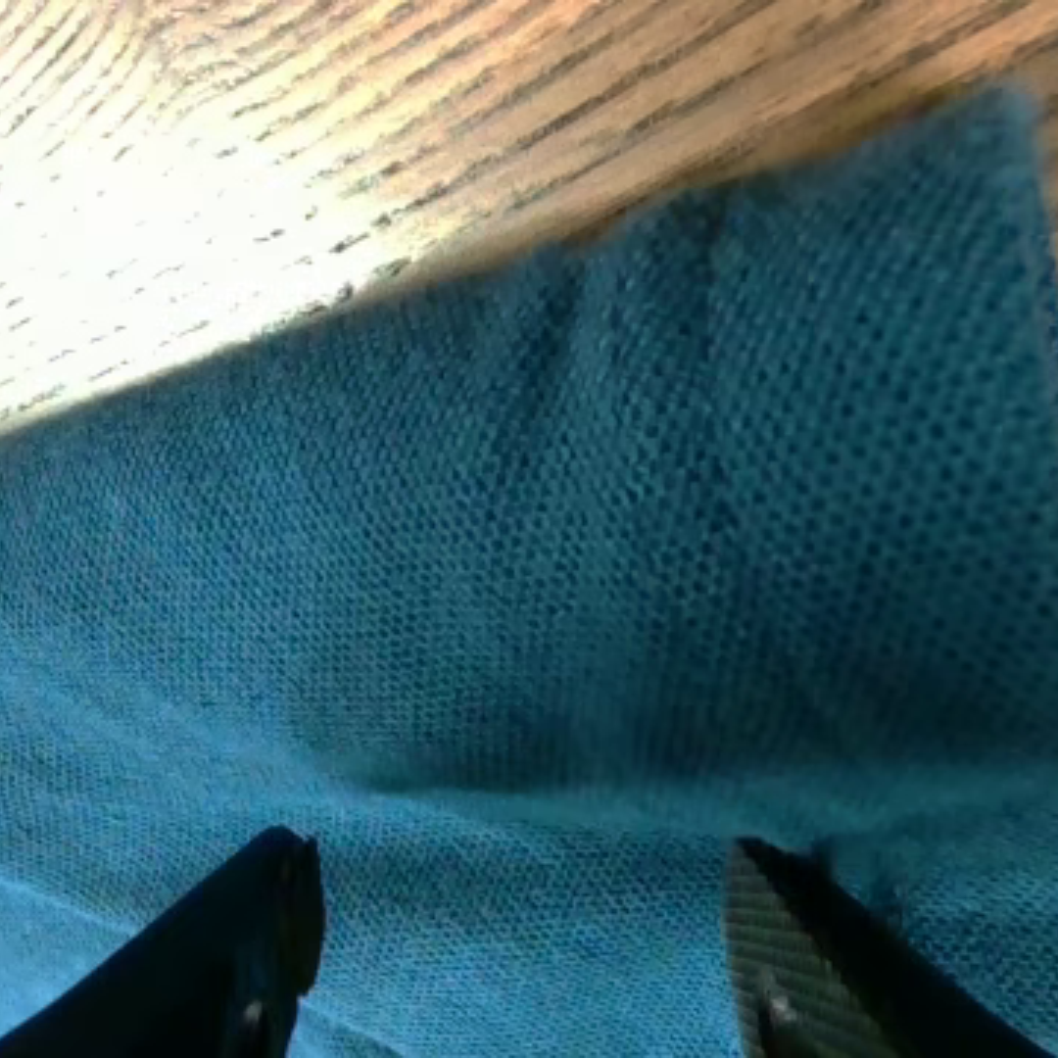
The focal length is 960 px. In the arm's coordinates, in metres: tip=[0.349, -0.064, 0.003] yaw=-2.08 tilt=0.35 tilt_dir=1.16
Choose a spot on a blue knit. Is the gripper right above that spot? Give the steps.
Blue knit: pixel (580, 571)
Where the gripper would land: (546, 823)
Gap right in the image ~ 0.003 m
Gap up in the image ~ 0.033 m
Image right, in the arm's axes = (cos(yaw), sin(yaw)) = (cos(-2.08), sin(-2.08)) = (-0.487, -0.873)
Image up, in the arm's axes = (-sin(yaw), cos(yaw)) = (0.873, -0.487)
Move = gap right * image right + gap up * image up = 0.003 * (-0.487, -0.873) + 0.033 * (0.873, -0.487) = (0.027, -0.019) m
Target = tip + move = (0.349, -0.064) + (0.027, -0.019) = (0.376, -0.083) m
Distance to move = sqrt(0.027**2 + (-0.019)**2) = 0.033 m
Lined up (within 0.02 m)? 0.033 >= 0.02, so no
